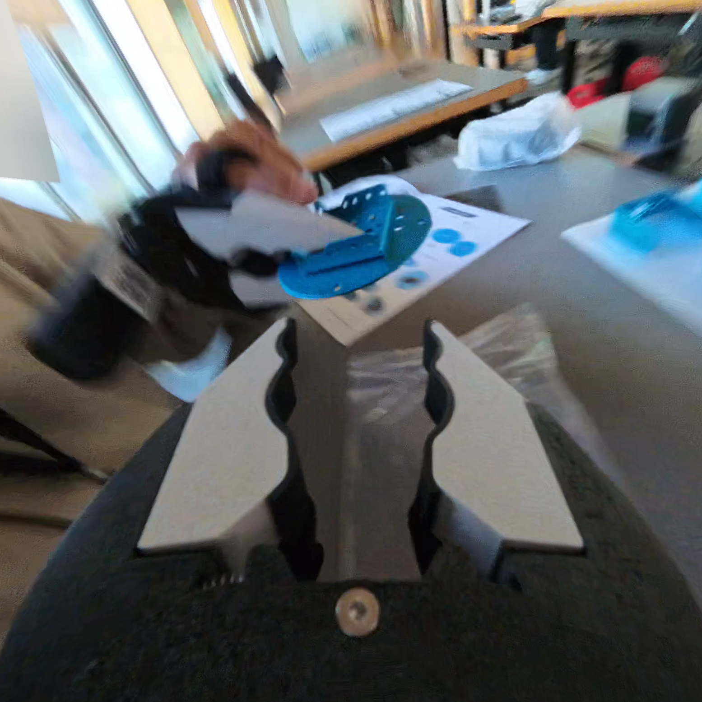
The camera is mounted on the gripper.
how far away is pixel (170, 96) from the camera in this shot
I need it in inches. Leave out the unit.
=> 158.9
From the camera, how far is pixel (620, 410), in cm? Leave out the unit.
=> 24.3
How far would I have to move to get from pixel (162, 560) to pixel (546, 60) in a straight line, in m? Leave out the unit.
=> 4.203
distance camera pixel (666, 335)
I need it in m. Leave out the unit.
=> 0.274
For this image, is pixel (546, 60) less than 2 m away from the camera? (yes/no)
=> no
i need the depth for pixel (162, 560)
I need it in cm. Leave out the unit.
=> 6.0
